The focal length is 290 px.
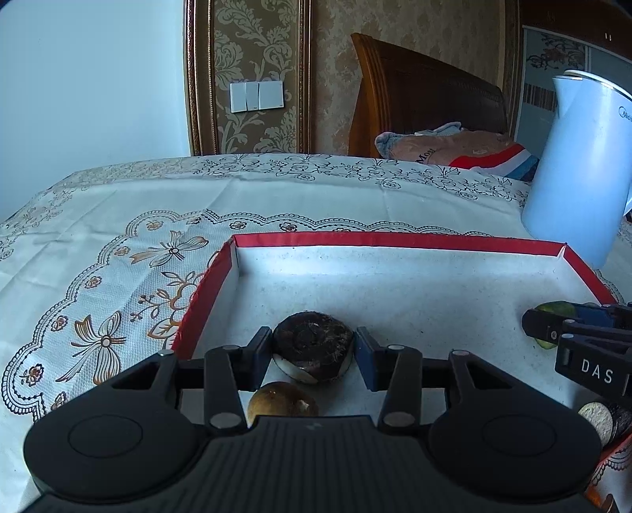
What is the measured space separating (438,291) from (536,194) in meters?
0.23

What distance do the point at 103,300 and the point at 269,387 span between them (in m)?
0.17

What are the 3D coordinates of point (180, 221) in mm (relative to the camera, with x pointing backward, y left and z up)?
(-302, 146, 45)

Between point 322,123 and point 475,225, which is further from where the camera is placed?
point 322,123

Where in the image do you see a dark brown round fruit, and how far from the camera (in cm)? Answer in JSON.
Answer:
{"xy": [311, 343], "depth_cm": 14.0}

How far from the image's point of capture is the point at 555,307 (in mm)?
148

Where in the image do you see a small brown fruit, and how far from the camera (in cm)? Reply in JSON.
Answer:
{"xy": [282, 403], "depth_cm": 11.6}

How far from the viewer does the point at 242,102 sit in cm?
74.4

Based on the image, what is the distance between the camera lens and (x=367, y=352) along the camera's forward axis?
11.2cm

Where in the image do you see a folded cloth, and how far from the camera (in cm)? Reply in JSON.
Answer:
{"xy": [446, 148], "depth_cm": 96.4}

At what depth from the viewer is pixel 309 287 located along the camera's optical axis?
0.698ft

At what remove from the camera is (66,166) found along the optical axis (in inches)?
23.75

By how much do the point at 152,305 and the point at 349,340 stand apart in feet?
0.48

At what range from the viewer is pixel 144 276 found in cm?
22.0

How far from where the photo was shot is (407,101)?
105.5 cm

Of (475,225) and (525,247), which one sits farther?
(475,225)

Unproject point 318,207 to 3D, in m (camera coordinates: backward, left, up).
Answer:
(-0.328, -0.007, 0.061)

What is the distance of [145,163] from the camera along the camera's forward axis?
0.50 meters

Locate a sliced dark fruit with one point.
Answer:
(602, 420)

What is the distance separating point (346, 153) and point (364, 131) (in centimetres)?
13.4

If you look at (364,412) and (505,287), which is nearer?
(364,412)

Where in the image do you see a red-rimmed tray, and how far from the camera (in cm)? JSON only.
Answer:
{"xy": [395, 239], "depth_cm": 21.5}
